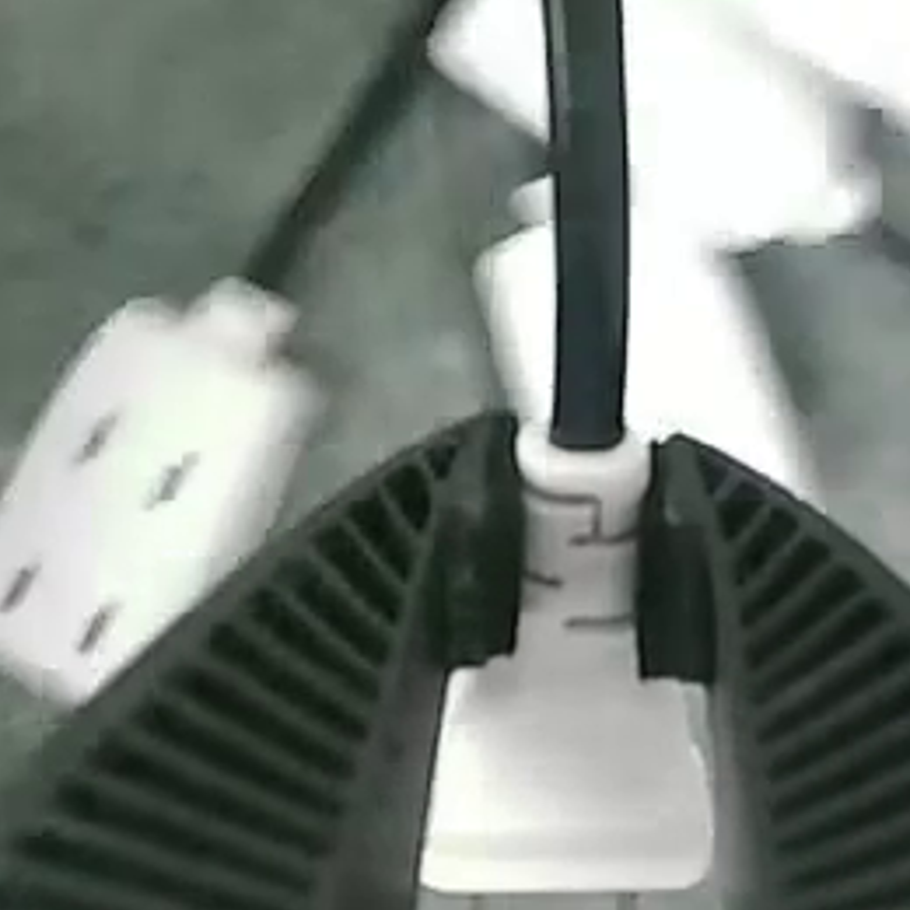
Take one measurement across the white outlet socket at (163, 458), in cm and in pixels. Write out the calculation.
Actual span ≈ 5.8 cm
Endpoints: (33, 687), (258, 292)
Apparent span = √((258 − 33)² + (687 − 292)²) = 455 px
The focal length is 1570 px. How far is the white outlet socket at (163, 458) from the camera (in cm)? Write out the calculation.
Distance from the camera = focal length × actual span / apparent span = 1570 × 5.8 / 455 = 20.0 cm
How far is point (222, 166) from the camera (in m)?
0.23
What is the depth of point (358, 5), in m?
0.23
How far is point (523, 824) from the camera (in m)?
0.13
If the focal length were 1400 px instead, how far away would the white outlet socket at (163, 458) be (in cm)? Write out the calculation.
Distance from the camera = focal length × actual span / apparent span = 1400 × 5.8 / 455 = 17.8 cm
